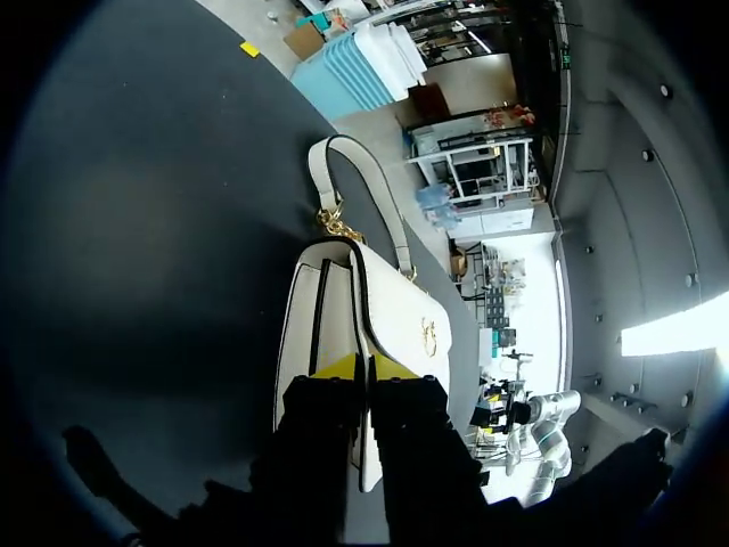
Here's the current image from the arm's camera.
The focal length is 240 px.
(1) Could you estimate how far the strap seen at (382,195) is from the camera?
Solution: 0.8 ft
(2) What is the Euclidean distance between the strap seen at (382,195) and the point at (428,214)?
Solution: 12.0 ft
(3) How far does the point at (557,247) lie from the point of view of this shot?
Solution: 14.0 ft
(4) If you measured straight from the point at (557,247) to the bag seen at (393,309) with a ruler, what would you get?
Solution: 20.0 ft
(5) Range to the point at (492,324)?
Solution: 15.7 ft
(6) Estimate depth: the point at (428,214).
Solution: 12.1 ft
(7) Give me the range from the camera to the bag seen at (393,309).
Solution: 0.4 ft
(8) Which one's nearer, the point at (419,188) or the point at (363,365)?
Solution: the point at (363,365)
